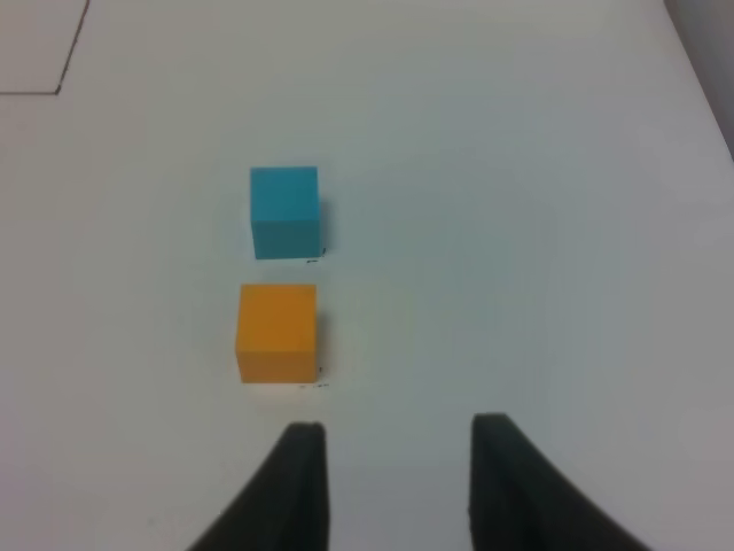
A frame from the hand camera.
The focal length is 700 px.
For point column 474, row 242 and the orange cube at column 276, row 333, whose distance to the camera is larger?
Point column 474, row 242 lies farther out.
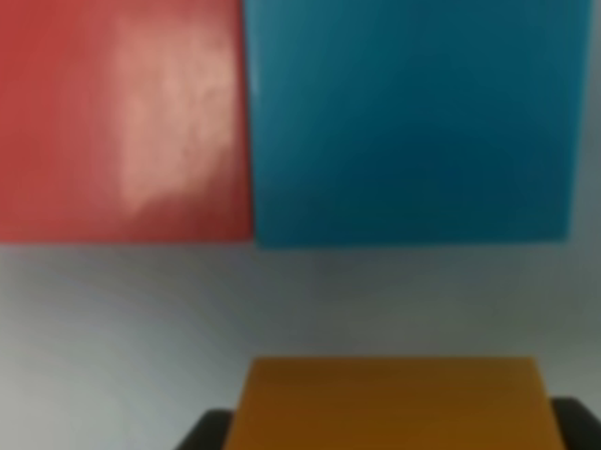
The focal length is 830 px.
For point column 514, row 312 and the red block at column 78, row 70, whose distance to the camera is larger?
Point column 514, row 312 lies farther out.
